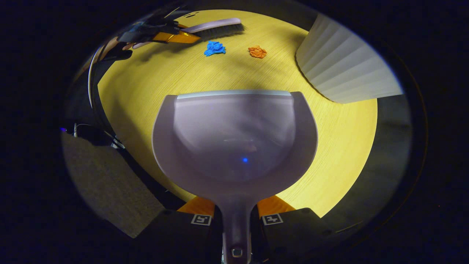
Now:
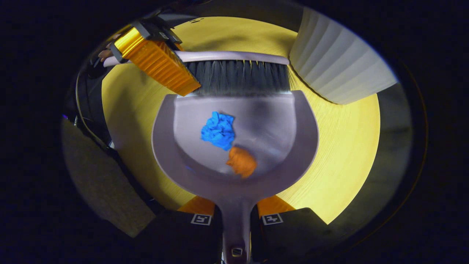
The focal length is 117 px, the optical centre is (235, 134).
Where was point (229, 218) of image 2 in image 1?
on the gripper
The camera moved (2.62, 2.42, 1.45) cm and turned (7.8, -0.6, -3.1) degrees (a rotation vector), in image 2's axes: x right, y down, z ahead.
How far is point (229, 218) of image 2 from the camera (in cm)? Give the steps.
Match in image 1: it moves with the camera, so can't triangulate
Estimated depth ≈ 7.0 cm
